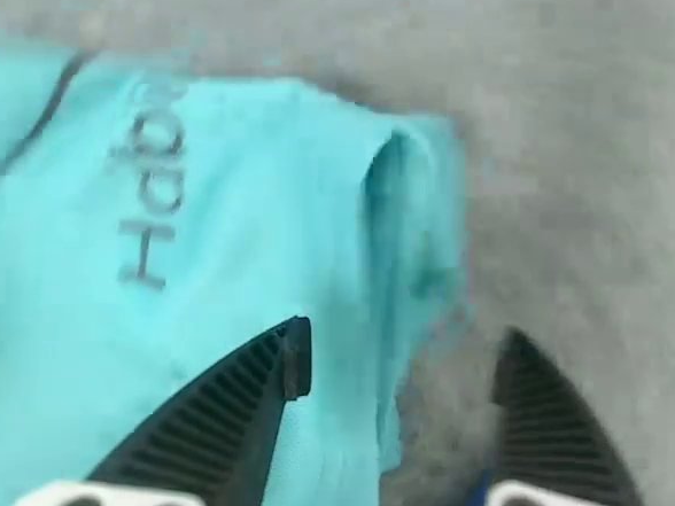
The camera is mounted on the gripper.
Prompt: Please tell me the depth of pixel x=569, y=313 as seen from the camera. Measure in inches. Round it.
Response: 8

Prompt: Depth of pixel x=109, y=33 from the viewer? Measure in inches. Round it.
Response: 6

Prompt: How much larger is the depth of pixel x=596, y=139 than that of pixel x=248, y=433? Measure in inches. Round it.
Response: 3

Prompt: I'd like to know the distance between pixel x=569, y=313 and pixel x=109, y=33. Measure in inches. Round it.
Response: 7

